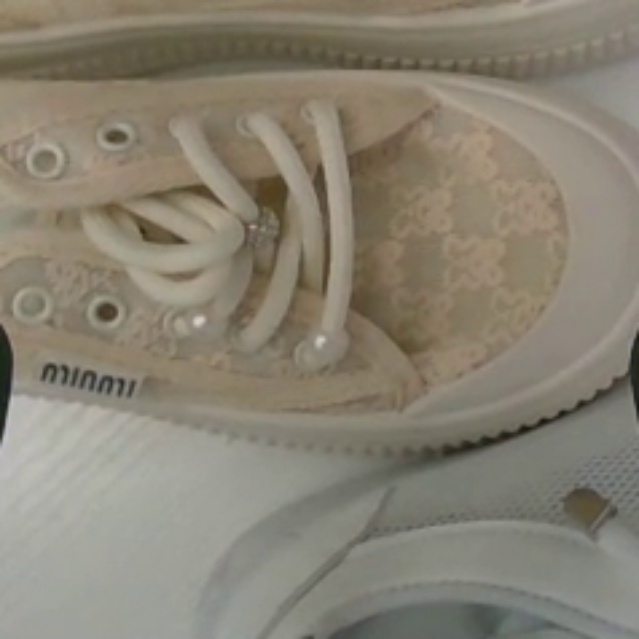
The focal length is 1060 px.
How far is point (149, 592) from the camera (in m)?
0.286
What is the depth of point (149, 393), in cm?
24.3
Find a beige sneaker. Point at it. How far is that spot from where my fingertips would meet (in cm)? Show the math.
Where the fingertips would meet: pixel (317, 350), depth: about 14.9 cm
Beige sneaker: pixel (299, 259), depth: about 22.9 cm
Forward = object depth - fingertip depth = 22.9 - 14.9 = 8.0 cm
Right of the fingertips: about -0.6 cm
Down from the fingertips: about -0.9 cm
Straight-line distance = sqrt(forward^2 + right^2 + down^2) = sqrt(8.0^2 + (-0.6)^2 + (-0.9)^2) = 8.1 cm
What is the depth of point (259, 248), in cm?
22.8
